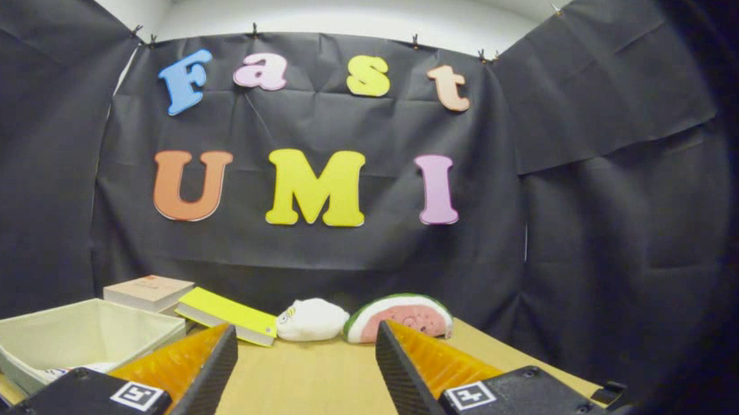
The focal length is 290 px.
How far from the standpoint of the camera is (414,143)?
0.929 metres

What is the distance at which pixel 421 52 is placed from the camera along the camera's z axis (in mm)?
1000

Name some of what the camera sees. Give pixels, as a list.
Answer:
- open storage box (75,337)

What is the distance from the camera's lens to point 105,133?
69.6 centimetres

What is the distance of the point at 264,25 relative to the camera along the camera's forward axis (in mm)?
967

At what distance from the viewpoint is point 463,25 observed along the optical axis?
3.732ft

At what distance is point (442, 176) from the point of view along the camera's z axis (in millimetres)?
932

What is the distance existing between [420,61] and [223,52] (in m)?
0.771

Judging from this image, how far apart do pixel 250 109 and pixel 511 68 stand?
1.070 metres

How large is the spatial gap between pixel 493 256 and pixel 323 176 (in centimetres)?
66.0

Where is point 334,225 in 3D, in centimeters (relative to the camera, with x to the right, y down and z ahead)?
(-10.2, 6.2, 84.8)

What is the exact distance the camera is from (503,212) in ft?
3.122

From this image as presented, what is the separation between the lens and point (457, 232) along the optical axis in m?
0.926

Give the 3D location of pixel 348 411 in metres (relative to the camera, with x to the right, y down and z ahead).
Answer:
(-0.009, 0.341, 0.314)

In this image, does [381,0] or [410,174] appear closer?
[410,174]

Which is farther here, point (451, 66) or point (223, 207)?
point (451, 66)

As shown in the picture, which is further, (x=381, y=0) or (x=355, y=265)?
(x=381, y=0)

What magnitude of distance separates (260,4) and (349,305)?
156.5cm
